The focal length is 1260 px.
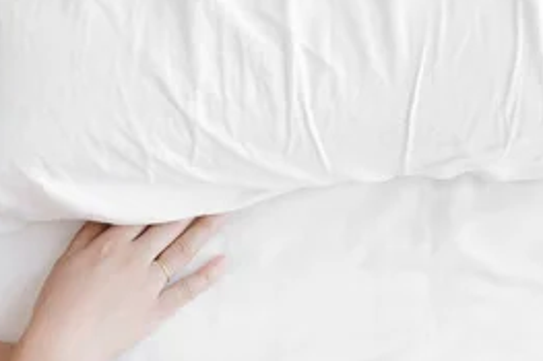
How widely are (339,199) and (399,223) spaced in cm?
5

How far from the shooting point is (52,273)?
1.05 meters

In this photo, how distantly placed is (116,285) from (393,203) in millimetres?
240

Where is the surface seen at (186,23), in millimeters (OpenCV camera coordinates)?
(-61, -114, 916)

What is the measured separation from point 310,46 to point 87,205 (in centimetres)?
22

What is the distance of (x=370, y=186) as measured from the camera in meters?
1.06

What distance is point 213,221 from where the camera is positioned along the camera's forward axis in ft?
3.46

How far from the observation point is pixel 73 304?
3.32 feet

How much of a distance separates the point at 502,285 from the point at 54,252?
0.37 meters

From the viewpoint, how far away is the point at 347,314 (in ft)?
3.45

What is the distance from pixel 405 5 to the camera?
907mm

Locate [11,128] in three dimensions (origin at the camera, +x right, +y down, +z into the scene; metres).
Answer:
(-0.20, -0.04, 0.95)

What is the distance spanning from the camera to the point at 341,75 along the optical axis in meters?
0.93

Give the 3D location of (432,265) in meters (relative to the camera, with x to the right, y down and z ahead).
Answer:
(0.13, 0.07, 1.06)

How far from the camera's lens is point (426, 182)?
107cm

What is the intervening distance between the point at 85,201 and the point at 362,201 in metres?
0.23

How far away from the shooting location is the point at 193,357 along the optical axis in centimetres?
106

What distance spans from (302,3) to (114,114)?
0.16 metres
